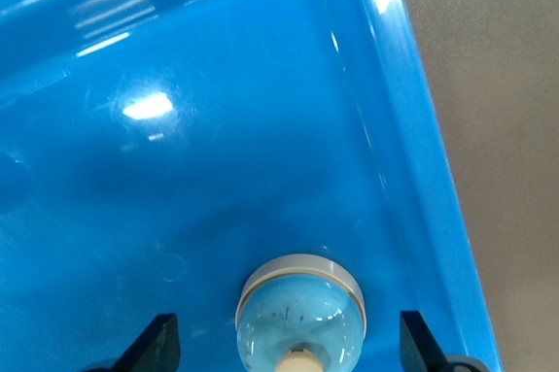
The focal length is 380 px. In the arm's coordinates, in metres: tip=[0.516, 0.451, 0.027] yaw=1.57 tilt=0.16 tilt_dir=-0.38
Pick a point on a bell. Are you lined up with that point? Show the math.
Bell: at (299, 321)
Going straight down, the gripper lands at: (288, 319)
Offset right in the picture: about 0.006 m
Offset up in the picture: about 0.003 m
Picture right, in the arm's axes = (cos(yaw), sin(yaw)) = (cos(1.57), sin(1.57)) = (0.001, 1.000)
Picture up, in the arm's axes = (-sin(yaw), cos(yaw)) = (-1.000, 0.001)
Move = offset right * picture right + offset up * picture up = 0.006 * (0.001, 1.000) + 0.003 * (-1.000, 0.001) = (-0.003, 0.006) m
Target = tip + move = (0.516, 0.451) + (-0.003, 0.006) = (0.513, 0.457) m
Length of the move = sqrt((-0.003)^2 + 0.006^2) = 0.007 m
Lined up (within 0.02 m)? 0.007 < 0.02, so yes
